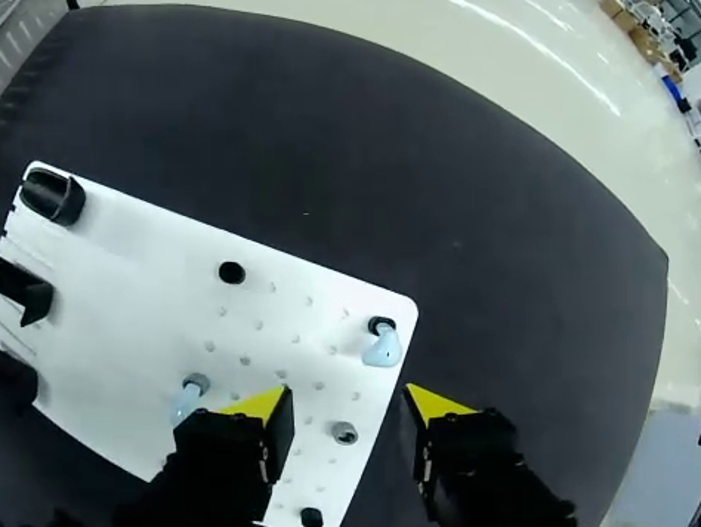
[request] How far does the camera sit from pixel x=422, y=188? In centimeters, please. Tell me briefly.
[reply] Measured from the camera, pixel x=422, y=188 is 19.0 cm away.
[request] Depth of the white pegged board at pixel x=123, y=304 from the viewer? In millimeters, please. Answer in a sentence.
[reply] Seen from the camera, the white pegged board at pixel x=123, y=304 lies at a depth of 139 mm.
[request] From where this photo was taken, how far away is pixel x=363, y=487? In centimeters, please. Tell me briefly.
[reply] Pixel x=363, y=487 lies at roughly 15.3 cm from the camera.
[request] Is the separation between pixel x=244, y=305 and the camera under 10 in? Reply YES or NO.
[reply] YES
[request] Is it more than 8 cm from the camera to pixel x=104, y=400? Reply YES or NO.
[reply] YES
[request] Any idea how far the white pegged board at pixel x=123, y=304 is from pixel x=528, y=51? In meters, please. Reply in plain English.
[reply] Straight-line distance, the white pegged board at pixel x=123, y=304 to pixel x=528, y=51: 0.450 m.
